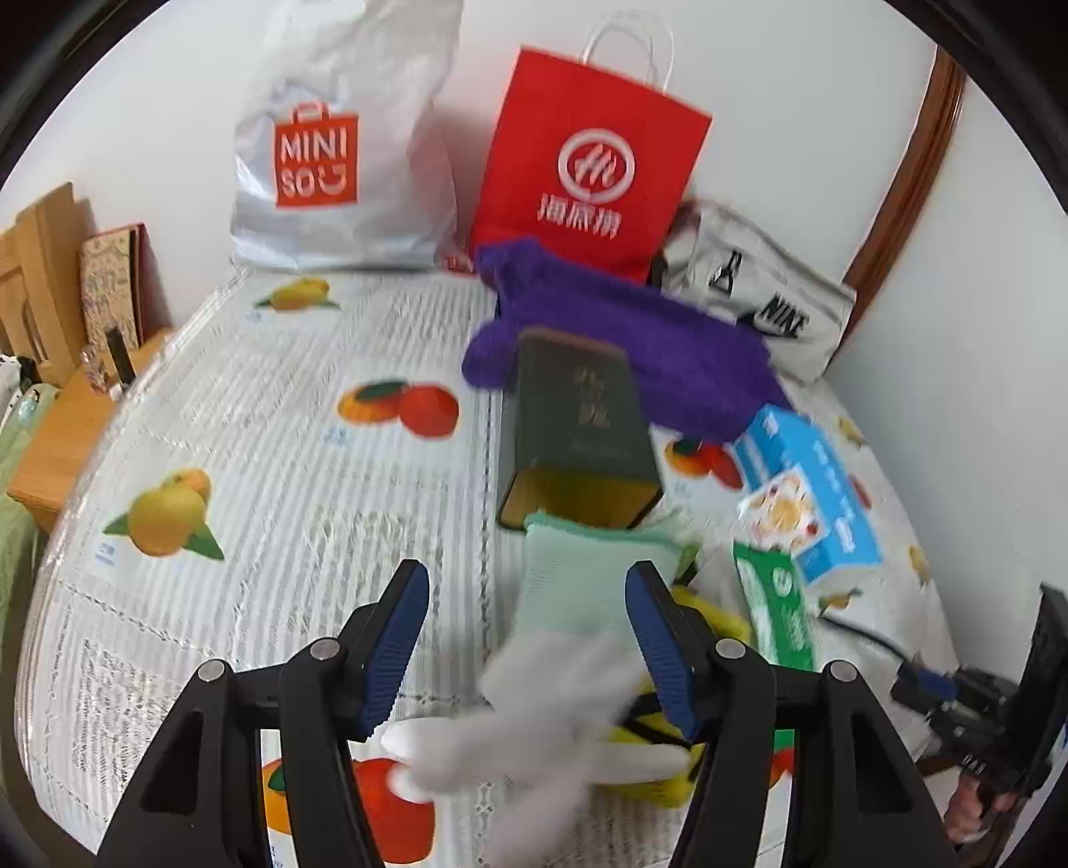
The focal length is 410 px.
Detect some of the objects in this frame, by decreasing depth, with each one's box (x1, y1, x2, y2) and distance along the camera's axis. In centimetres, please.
1. white Nike bag: [662, 202, 855, 382], 44.2 cm
2. purple cloth: [462, 238, 790, 443], 40.7 cm
3. red paper bag: [471, 48, 712, 283], 35.4 cm
4. blue box: [734, 405, 882, 584], 29.1 cm
5. green snack packet: [733, 543, 815, 750], 20.4 cm
6. dark green box: [497, 328, 662, 529], 20.1 cm
7. white plush toy: [382, 632, 689, 868], 13.7 cm

